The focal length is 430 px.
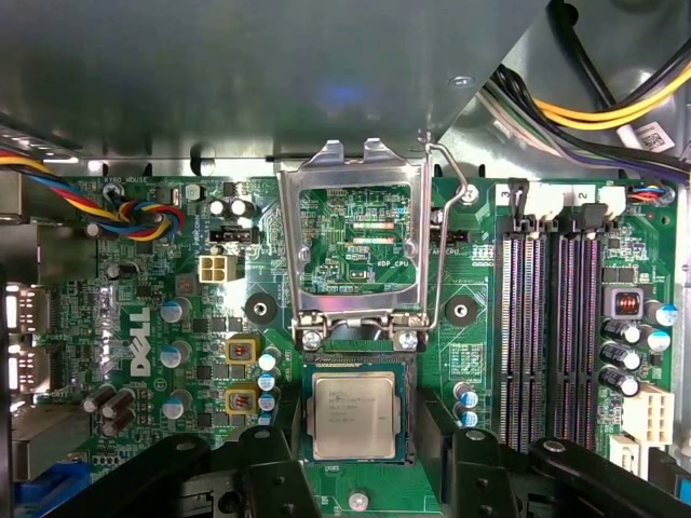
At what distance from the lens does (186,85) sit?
0.308 feet

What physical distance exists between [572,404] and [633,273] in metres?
0.05

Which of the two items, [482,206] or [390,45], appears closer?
[390,45]

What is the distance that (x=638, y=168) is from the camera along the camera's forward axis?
0.488 ft

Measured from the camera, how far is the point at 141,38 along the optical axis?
0.238 feet

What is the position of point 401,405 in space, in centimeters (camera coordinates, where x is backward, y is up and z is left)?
(-15.8, -5.1, -2.1)

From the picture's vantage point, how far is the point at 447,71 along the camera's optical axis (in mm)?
86

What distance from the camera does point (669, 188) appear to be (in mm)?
154

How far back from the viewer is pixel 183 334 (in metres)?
0.16

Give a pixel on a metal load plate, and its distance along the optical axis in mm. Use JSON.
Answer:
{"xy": [351, 243], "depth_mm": 159}

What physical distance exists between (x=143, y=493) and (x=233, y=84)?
0.09m

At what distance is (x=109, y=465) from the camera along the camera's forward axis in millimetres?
164

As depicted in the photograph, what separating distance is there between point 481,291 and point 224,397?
0.10m

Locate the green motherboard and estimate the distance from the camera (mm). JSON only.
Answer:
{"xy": [141, 325], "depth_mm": 162}

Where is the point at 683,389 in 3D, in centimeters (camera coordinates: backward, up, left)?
(-17.2, -5.0, -13.9)

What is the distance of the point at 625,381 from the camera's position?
147mm

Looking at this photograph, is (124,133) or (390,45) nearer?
(390,45)

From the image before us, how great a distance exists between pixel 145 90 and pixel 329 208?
0.252 ft

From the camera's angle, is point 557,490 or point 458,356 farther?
point 458,356
